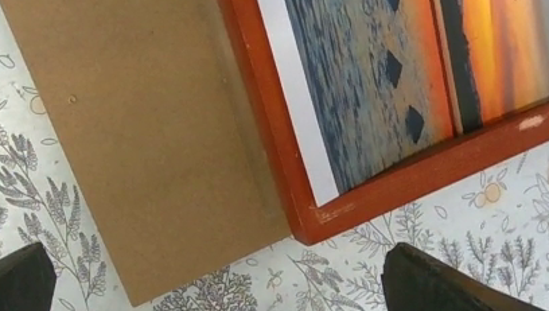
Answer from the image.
> What distance is the surface at <253, 49> from the camera at, in mm? No need to be exact. Tell me briefly.
Roughly 297 millimeters from the viewpoint.
> What distance is the surface at <273, 171> from the camera at, in mm? No need to be exact. Tell me briefly.
Roughly 320 millimeters from the viewpoint.
> What distance is the surface at <452, 195> from the camera at, in mm? No need to be exact. Tell me briefly.
Roughly 376 millimeters from the viewpoint.
> What distance is the surface at <14, 84> from the camera at, in mm? No need to be exact. Tell me briefly.
Roughly 276 millimeters from the viewpoint.
> What distance is the surface at <71, 233> from the camera at, in mm? No need to be exact. Tell me briefly.
Roughly 295 millimeters from the viewpoint.
> What distance is the surface at <12, 186> from the camera at, in mm? No need to be exact. Tell me briefly.
Roughly 281 millimeters from the viewpoint.
